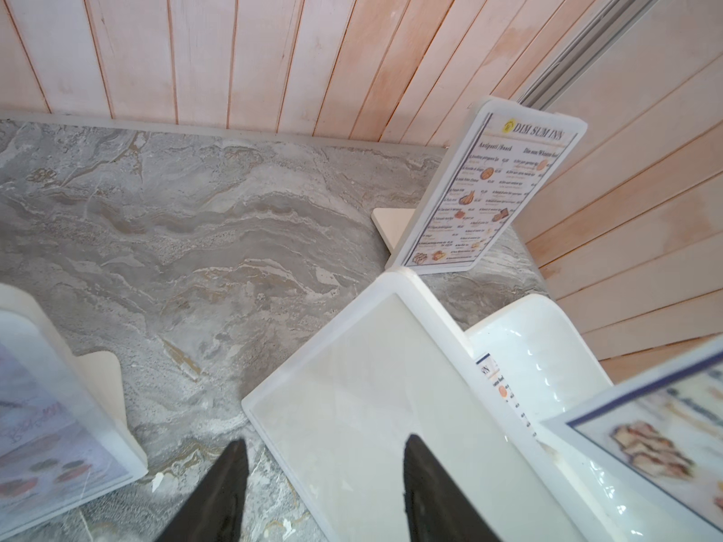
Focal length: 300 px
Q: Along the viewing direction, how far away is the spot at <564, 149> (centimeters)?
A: About 37.1 cm
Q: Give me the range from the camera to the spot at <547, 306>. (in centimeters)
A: About 43.0 cm
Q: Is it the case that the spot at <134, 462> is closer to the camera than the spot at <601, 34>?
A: Yes
